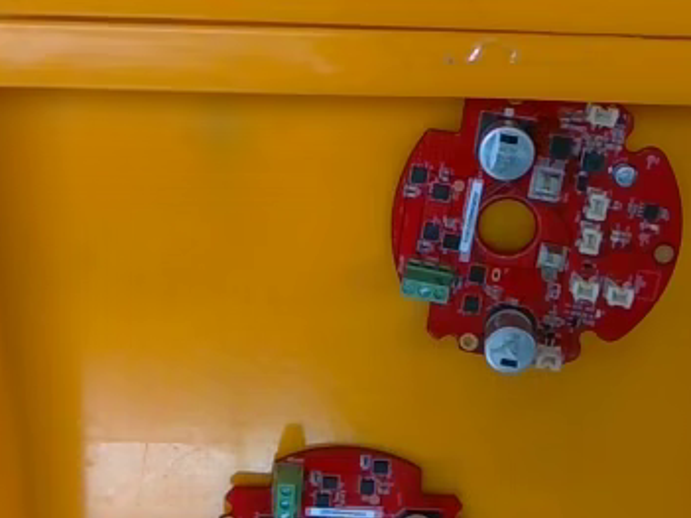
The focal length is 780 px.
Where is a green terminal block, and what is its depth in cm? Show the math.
Pixel: (422, 282)
Edge pixels: (405, 277), (448, 288)
Size in pixels = √((448 − 405)² + (288 − 277)²) = 44 px
Real size ≈ 1.4 cm
Depth = focal length × real size ÷ size in pixels = 780 × 1.4 ÷ 44 = 24.8 cm
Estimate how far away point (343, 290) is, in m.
0.26
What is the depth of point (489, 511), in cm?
29.0
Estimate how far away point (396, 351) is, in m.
0.27
